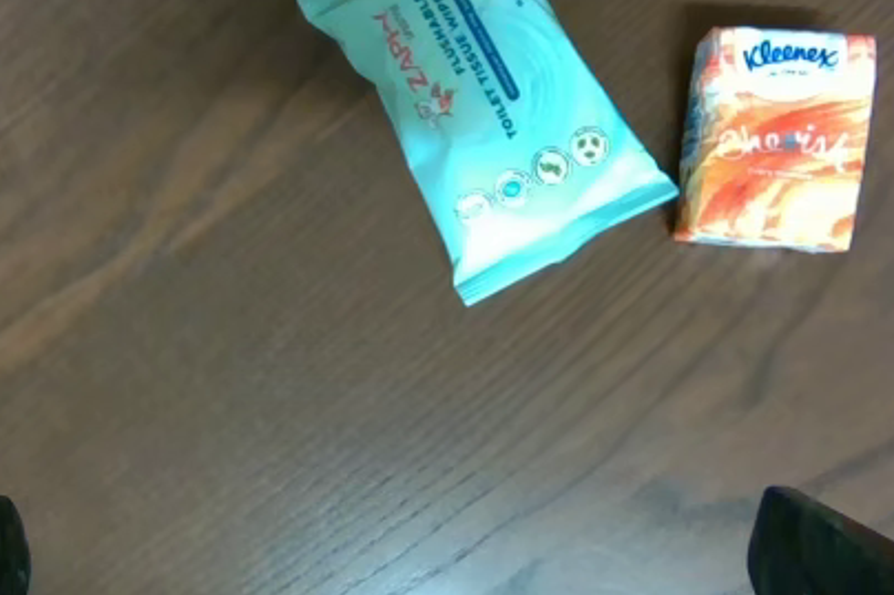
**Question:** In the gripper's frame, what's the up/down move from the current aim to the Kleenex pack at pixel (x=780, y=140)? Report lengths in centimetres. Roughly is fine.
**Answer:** Up 2 cm.

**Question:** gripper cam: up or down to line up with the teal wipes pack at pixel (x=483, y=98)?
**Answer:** Up.

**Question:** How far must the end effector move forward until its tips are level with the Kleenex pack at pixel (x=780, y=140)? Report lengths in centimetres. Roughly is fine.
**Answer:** 17 cm.

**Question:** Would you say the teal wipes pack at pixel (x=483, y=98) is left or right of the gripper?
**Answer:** Right.

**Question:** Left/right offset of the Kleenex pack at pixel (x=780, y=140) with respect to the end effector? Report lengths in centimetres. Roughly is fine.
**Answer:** Right 13 cm.

